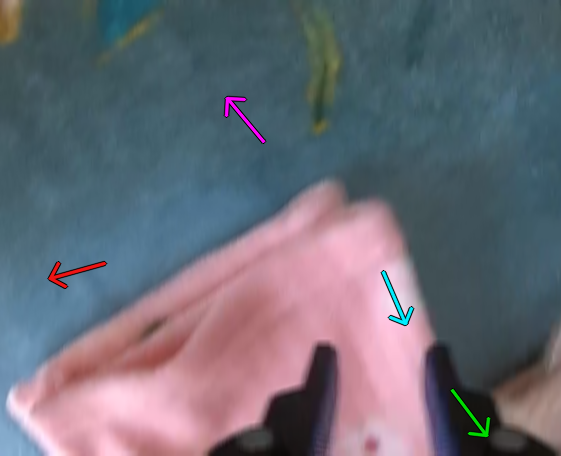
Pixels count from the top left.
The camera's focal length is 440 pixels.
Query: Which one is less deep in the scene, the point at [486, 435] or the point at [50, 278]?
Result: The point at [486, 435]
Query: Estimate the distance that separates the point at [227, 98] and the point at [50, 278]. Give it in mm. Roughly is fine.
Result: About 93 millimeters
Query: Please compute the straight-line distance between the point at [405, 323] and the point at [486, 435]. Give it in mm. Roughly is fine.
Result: About 87 millimeters
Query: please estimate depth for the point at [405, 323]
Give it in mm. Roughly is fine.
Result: About 158 millimeters
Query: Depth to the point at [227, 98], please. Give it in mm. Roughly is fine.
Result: About 146 millimeters
